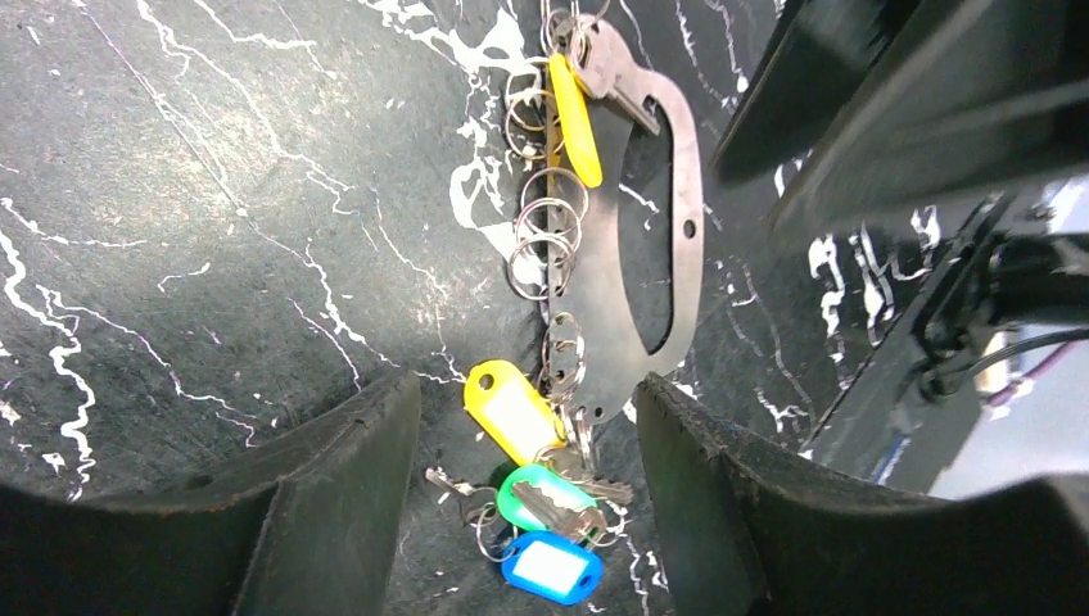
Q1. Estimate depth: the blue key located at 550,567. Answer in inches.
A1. 8.0

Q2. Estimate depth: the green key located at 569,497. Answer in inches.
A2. 8.1

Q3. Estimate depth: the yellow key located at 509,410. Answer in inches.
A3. 7.5

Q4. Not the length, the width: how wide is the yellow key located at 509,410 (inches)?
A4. 0.9

